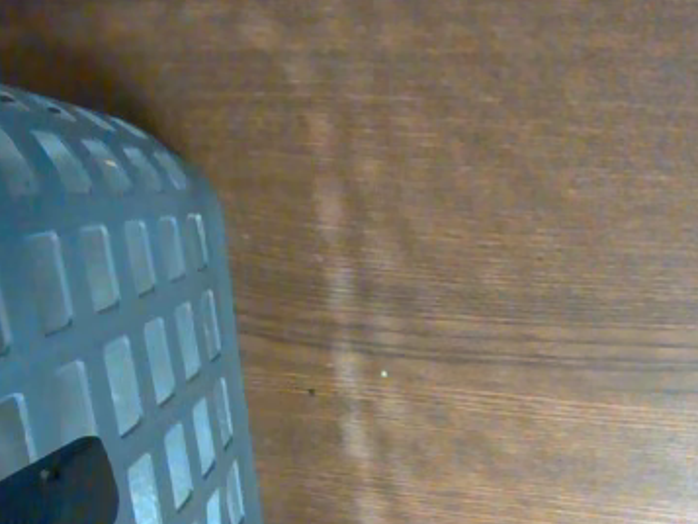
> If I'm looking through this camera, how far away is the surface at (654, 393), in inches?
I'd estimate 10.7 in.
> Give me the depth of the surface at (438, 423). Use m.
0.302 m or so.
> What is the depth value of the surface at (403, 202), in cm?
Close to 29.0 cm.
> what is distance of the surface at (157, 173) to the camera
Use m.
That's 0.245 m.
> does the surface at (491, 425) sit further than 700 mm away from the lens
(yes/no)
no
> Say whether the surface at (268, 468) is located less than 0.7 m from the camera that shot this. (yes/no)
yes
